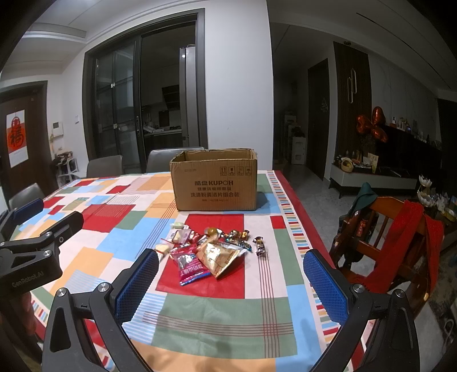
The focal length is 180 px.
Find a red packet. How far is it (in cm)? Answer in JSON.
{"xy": [190, 265], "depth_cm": 29.8}
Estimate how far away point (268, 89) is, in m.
1.31
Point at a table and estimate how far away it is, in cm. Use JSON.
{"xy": [217, 326], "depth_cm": 20.8}
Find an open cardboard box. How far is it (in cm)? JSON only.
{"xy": [214, 181], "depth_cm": 46.5}
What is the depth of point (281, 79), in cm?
323.0
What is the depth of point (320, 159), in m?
2.78
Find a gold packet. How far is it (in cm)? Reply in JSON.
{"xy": [218, 255], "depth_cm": 31.0}
